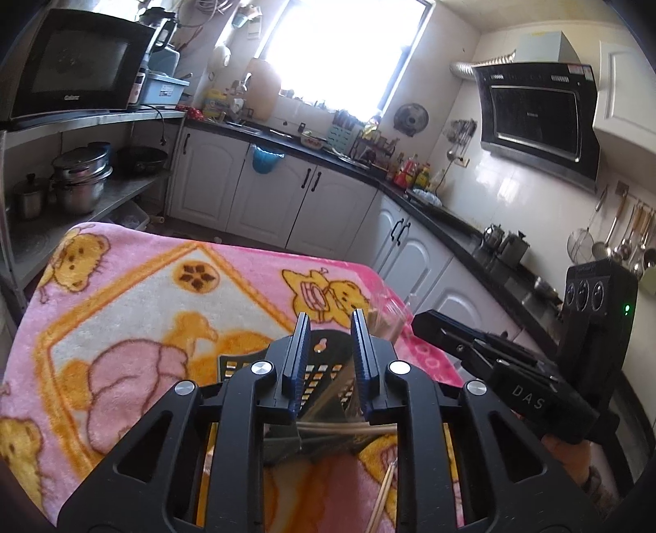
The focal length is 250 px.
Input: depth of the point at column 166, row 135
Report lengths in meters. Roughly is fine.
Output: ~1.09 m
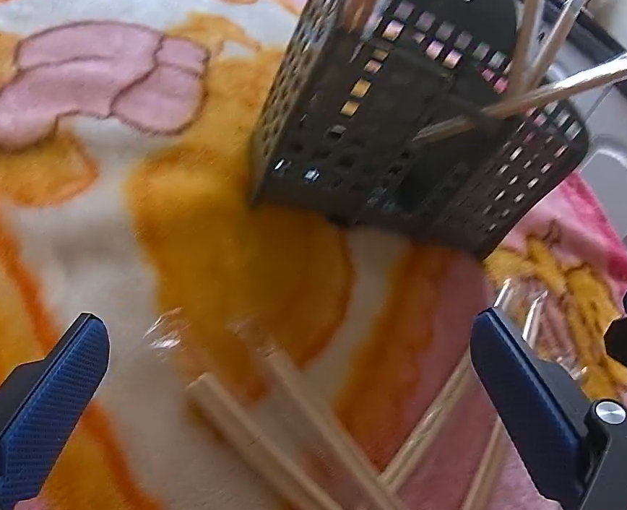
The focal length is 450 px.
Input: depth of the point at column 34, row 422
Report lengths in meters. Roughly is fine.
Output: ~0.07 m
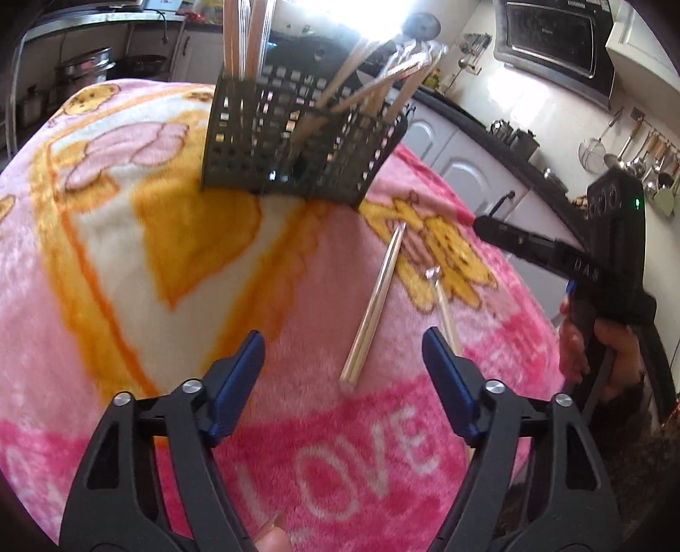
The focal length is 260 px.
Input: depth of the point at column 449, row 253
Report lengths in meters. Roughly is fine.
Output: ~0.32 m
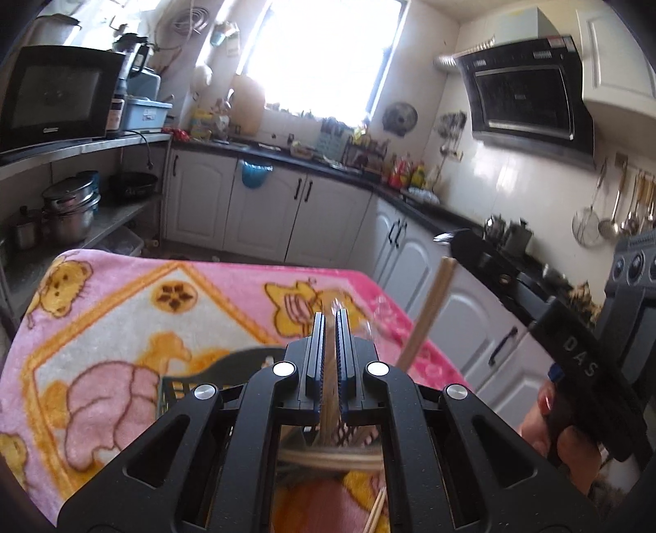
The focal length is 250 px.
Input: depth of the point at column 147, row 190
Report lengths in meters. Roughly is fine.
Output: ~1.04 m
